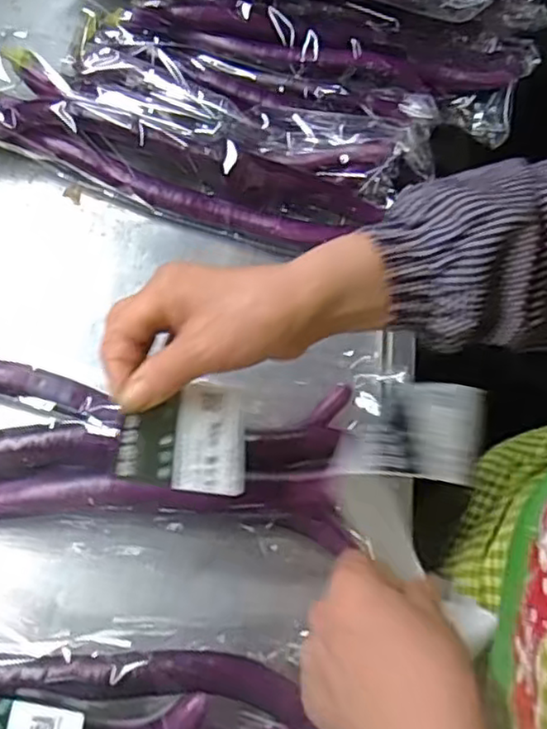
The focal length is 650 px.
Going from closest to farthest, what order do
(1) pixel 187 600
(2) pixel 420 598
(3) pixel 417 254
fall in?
(3) pixel 417 254 → (2) pixel 420 598 → (1) pixel 187 600

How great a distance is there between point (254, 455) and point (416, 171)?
0.31m

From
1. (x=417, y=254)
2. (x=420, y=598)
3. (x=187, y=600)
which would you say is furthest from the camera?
(x=187, y=600)

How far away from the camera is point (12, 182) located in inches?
23.20

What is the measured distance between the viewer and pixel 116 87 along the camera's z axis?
0.54 meters

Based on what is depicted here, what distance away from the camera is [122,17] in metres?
0.57

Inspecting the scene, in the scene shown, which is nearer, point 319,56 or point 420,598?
point 420,598

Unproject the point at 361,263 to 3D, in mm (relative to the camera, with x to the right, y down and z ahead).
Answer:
(47, -59, 364)

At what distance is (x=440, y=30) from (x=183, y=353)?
0.44 metres

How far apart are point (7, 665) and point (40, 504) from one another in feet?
0.30

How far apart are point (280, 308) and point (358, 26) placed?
0.39m

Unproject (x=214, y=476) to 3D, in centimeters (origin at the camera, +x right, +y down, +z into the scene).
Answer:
(-3.6, 5.9, 40.0)

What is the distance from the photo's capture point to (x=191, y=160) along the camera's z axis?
0.54 m

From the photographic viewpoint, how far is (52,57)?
1.878 feet

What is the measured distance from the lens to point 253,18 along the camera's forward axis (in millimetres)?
584

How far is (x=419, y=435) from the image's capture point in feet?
1.46

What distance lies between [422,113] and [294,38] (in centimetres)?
14.3

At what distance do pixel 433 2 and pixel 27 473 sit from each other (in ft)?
1.70

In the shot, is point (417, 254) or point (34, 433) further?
point (34, 433)

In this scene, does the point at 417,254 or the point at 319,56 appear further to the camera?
the point at 319,56

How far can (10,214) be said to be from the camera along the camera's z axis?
575 mm

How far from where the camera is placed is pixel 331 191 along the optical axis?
1.817 ft

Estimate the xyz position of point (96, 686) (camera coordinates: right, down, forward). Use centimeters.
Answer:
(-10.5, 17.6, 41.9)
